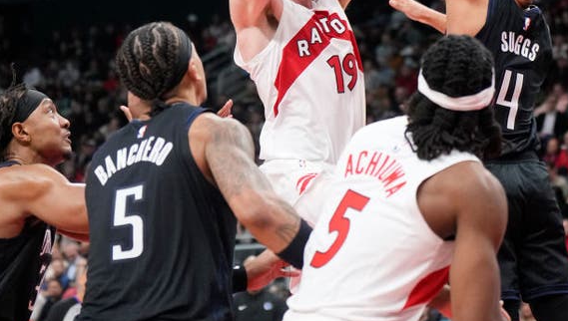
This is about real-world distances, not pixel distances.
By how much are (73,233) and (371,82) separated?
17.0m

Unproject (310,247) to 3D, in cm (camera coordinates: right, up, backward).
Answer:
(10, -33, -413)

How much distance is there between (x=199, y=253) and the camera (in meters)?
4.14

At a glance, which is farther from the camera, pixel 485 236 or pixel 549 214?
pixel 549 214

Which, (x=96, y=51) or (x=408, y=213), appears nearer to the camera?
(x=408, y=213)

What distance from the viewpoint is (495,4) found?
547 centimetres

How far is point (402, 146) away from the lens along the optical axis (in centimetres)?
411

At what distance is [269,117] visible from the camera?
19.5 ft

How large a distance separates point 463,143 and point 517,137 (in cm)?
161

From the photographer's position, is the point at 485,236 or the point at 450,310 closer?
the point at 485,236

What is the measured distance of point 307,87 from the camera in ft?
19.0

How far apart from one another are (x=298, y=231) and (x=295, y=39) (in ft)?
6.37

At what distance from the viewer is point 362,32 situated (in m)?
25.1

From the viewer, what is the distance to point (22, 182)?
5.12 m

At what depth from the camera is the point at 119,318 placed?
4.11 metres

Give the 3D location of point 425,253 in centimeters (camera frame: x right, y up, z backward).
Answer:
(51, -34, -396)

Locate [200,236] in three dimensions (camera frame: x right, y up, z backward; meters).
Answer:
(-0.32, -0.29, -4.15)

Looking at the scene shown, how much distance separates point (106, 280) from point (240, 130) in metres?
0.77

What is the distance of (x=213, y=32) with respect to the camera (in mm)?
28437

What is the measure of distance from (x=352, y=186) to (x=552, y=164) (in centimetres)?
1299

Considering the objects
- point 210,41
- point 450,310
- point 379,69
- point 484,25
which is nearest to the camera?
point 450,310

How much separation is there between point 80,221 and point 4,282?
0.55 meters

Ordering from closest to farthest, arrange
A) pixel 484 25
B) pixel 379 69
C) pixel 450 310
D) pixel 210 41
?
pixel 450 310
pixel 484 25
pixel 379 69
pixel 210 41
